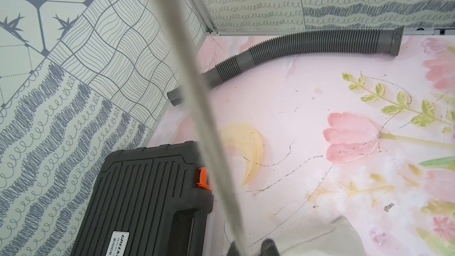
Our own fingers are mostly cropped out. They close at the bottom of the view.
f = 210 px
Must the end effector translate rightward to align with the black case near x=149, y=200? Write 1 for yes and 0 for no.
0

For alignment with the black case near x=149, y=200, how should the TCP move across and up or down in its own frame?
left 19.8 centimeters, down 20.3 centimeters

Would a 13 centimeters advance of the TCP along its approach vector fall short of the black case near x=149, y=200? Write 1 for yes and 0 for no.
1

